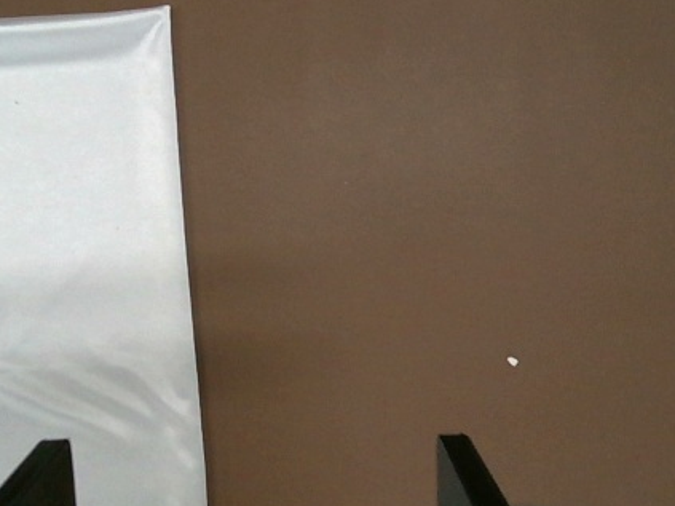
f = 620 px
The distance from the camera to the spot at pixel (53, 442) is 147 millimeters.
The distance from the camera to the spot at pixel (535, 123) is 589 millimeters.
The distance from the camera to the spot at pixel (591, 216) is 601 millimeters.
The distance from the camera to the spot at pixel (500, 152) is 589 millimeters.
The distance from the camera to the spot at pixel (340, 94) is 573 millimeters.
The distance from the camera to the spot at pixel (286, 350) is 592 millimeters.
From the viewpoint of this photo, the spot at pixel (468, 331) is 603 millimeters away.
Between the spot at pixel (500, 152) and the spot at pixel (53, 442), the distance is 514 millimeters.
